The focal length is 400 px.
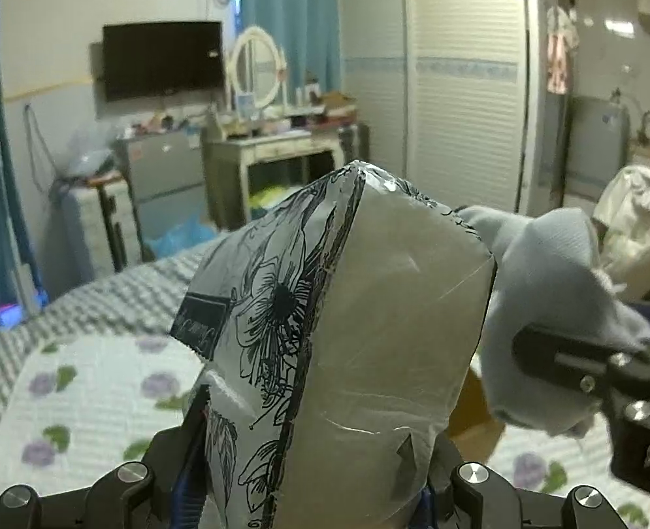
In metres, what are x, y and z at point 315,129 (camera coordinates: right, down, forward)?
(-0.051, -0.801, 2.308)

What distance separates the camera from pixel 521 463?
1.127 ft

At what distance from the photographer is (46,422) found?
34.7cm

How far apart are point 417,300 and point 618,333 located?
0.331ft

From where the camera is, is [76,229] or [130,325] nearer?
[130,325]

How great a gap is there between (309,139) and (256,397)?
2.356 m

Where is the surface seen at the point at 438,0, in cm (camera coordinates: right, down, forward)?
(71.0, -162.1, 201.6)

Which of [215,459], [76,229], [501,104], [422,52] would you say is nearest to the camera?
[215,459]

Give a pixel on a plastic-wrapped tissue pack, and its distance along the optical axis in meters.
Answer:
(336, 377), 0.067 meters

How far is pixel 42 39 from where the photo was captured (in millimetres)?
1413

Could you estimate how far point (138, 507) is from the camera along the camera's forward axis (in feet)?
0.202

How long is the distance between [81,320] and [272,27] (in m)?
2.395

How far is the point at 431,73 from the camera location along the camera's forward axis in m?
2.264

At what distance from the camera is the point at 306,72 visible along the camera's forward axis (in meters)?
2.557

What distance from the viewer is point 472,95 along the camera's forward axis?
83.58 inches

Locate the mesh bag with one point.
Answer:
(545, 312)

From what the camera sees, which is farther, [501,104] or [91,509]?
[501,104]

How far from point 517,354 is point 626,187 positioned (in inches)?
63.83

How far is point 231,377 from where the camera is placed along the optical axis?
3.30 inches
